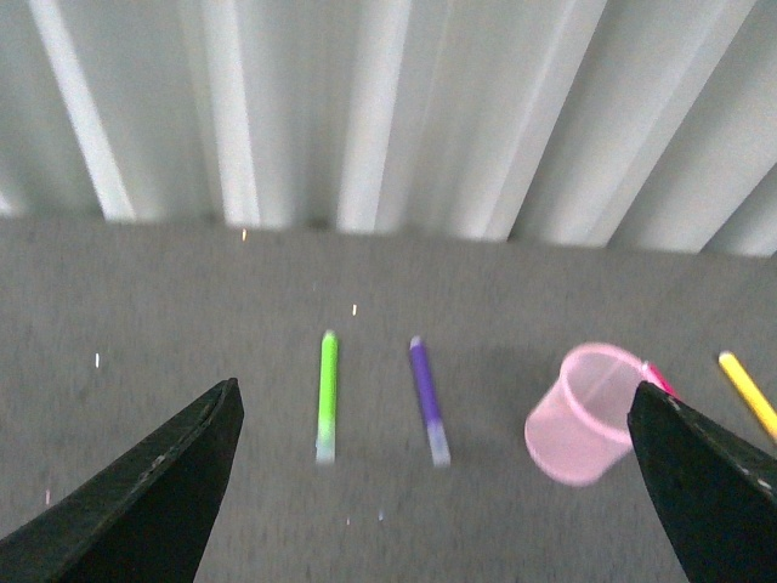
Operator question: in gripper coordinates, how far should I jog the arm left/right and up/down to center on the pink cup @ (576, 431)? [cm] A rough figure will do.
The gripper should go 14 cm right and 21 cm down.
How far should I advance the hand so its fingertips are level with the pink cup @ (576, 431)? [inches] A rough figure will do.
Around 8 in forward.
